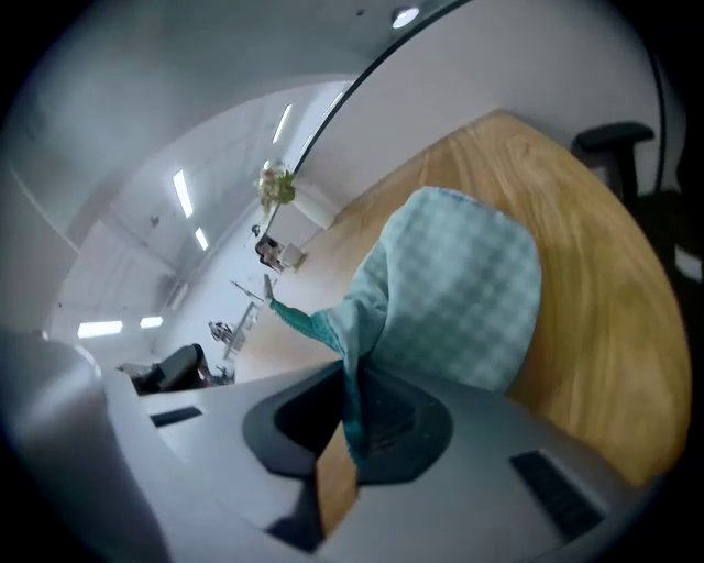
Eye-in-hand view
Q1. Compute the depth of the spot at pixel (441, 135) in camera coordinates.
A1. Estimated at 0.310 m.

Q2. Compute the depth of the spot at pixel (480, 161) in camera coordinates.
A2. Estimated at 0.170 m.

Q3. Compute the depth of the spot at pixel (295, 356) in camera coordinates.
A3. Estimated at 0.268 m.

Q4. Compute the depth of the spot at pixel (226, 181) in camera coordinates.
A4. Estimated at 3.640 m.

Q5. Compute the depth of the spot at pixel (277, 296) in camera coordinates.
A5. Estimated at 0.706 m.

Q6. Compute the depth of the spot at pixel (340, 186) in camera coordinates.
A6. Estimated at 0.560 m.

